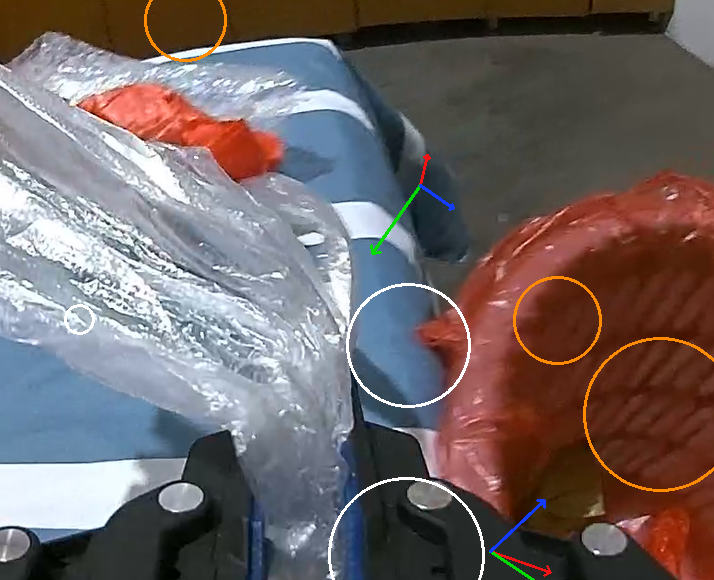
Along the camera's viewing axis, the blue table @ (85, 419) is 196 mm out.
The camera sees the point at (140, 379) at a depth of 94 mm.
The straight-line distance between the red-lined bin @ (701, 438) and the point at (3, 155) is 414 mm.
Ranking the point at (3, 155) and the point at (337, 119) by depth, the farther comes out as the point at (337, 119).
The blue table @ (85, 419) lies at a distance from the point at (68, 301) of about 119 mm.
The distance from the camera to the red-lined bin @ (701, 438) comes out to 333 mm.
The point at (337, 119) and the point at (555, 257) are 177 mm apart.
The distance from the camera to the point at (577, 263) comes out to 241 mm.
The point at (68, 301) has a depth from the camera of 98 mm.
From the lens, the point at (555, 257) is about 238 mm away.
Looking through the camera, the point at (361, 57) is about 1635 mm away.
